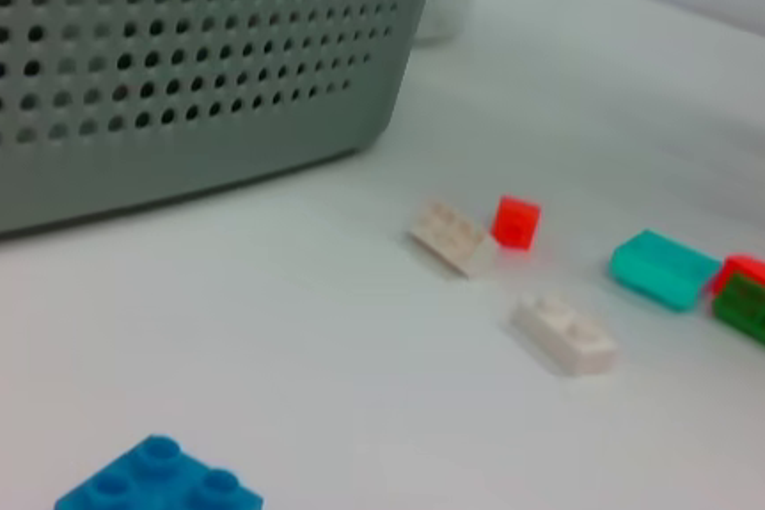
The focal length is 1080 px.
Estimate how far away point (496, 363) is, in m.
0.33
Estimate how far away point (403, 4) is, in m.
0.43
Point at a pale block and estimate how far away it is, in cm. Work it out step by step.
Location: (563, 333)
Endpoints: (528, 298), (606, 370)
Apparent size = √((606 - 528)² + (370 - 298)²) = 106 px
Physical size ≈ 3.3 cm
Distance = focal length × physical size / apparent size = 1080 × 3.3 / 106 = 33.6 cm
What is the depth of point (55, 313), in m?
0.30
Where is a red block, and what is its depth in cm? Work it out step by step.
Location: (517, 217)
Endpoints: (508, 245), (523, 201)
Apparent size = √((523 - 508)² + (245 - 201)²) = 46 px
Physical size ≈ 1.7 cm
Distance = focal length × physical size / apparent size = 1080 × 1.7 / 46 = 39.9 cm
